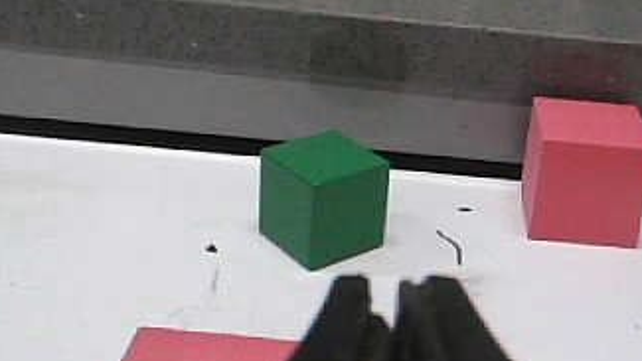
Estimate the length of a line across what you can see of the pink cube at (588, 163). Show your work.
True size ≈ 7.8 cm
Endpoints: (582, 241), (594, 103)
Size in the image = √((594 - 582)² + (241 - 103)²) = 139 px
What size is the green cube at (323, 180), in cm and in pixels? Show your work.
True size ≈ 6.9 cm
Endpoints: (323, 133), (323, 265)
Size in the image = 265 - 133 = 132 px
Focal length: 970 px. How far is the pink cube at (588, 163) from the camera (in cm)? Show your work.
Distance from the camera = focal length · true size / size in the image = 970 · 7.8 / 139 = 54.4 cm
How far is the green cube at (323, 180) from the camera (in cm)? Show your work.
Distance from the camera = focal length · true size / size in the image = 970 · 6.9 / 132 = 50.7 cm
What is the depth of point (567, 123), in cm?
52.7
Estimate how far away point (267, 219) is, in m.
0.498
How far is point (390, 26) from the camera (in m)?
0.558
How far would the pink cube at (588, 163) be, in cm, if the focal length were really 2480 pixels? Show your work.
Distance from the camera = focal length · true size / size in the image = 2480 · 7.8 / 139 = 139.2 cm
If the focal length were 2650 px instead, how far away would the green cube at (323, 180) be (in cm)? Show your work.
Distance from the camera = focal length · true size / size in the image = 2650 · 6.9 / 132 = 138.5 cm
